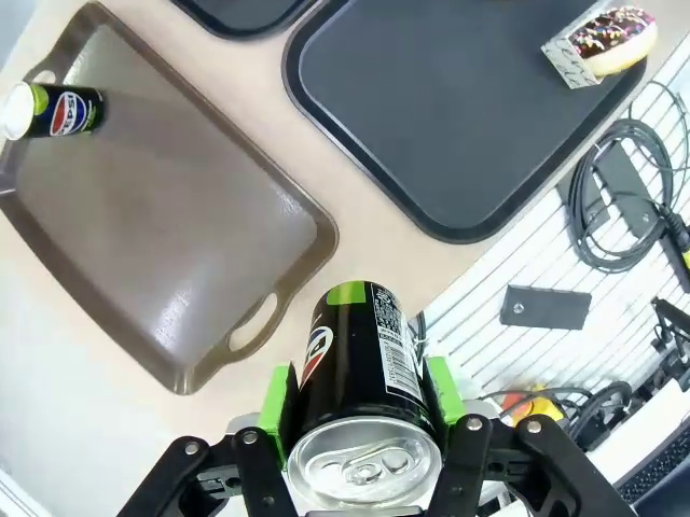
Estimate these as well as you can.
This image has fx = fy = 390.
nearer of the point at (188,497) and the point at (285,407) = The point at (188,497).
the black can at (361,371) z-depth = 12 cm.
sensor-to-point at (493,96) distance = 32 cm.
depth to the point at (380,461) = 11 cm.
